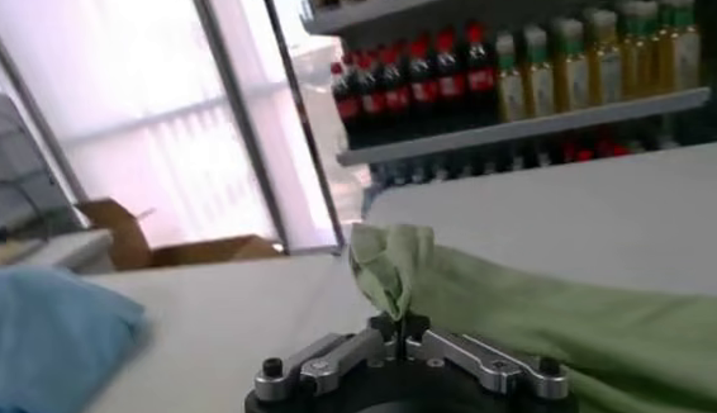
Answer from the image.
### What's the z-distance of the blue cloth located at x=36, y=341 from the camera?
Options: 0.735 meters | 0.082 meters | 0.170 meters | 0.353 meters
0.353 meters

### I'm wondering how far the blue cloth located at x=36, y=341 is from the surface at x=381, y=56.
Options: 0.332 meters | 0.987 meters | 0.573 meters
0.987 meters

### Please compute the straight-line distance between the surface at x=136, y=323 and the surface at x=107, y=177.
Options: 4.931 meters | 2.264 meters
2.264 meters

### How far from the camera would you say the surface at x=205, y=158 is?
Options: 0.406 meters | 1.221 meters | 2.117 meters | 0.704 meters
2.117 meters

